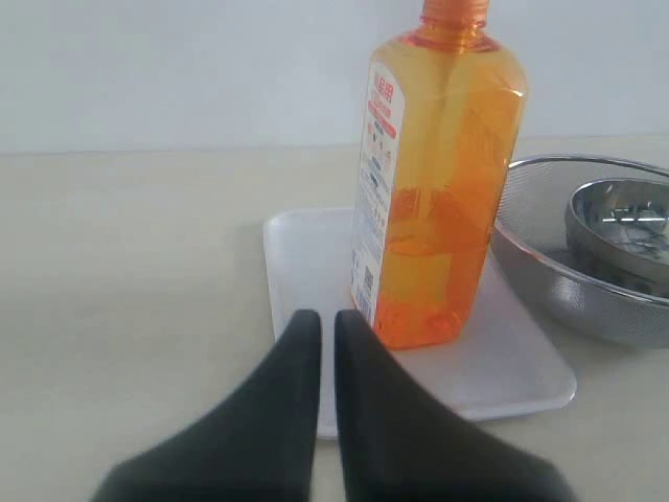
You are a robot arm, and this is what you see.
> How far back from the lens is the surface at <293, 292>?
429 mm
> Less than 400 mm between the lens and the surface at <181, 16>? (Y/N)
N
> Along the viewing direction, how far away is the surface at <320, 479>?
292 mm
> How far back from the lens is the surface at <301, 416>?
70 mm
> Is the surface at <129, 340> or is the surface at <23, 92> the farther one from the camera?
The surface at <23, 92>
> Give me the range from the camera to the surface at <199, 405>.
333 mm
